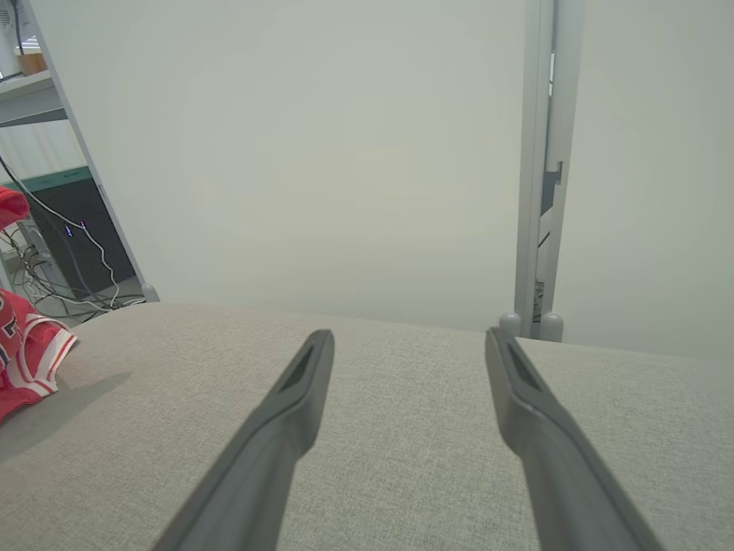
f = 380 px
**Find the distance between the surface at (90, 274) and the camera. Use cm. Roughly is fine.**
186 cm

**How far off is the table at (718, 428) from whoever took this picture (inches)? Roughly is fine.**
9 in

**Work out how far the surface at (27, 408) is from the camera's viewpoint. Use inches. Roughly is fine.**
15 in

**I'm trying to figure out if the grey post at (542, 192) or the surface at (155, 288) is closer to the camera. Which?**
The grey post at (542, 192)

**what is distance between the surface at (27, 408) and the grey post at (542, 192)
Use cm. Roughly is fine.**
70 cm

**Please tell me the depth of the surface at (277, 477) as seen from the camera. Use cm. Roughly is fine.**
7 cm

